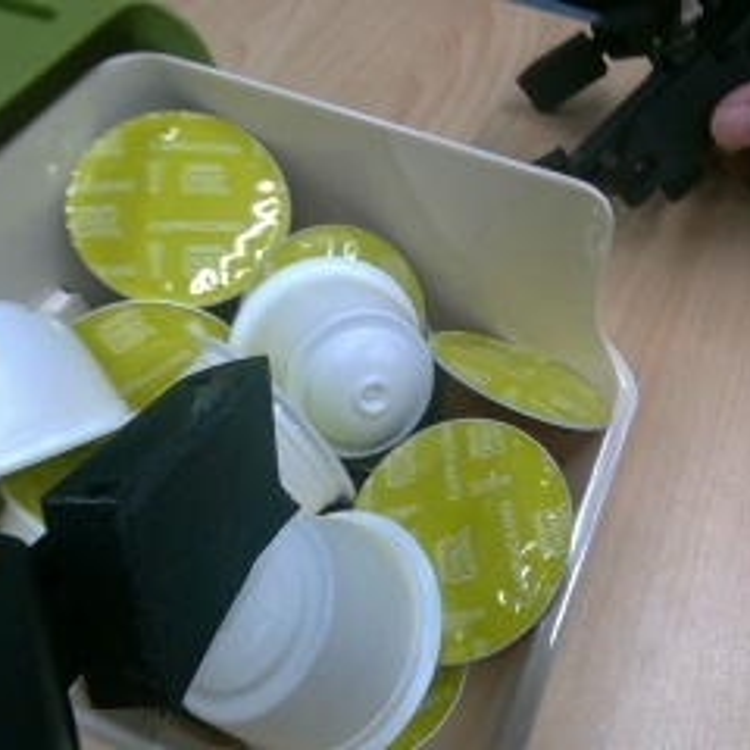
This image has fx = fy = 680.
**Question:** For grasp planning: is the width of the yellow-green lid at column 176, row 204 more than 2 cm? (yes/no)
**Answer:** yes

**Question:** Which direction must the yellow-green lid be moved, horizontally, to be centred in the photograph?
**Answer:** right

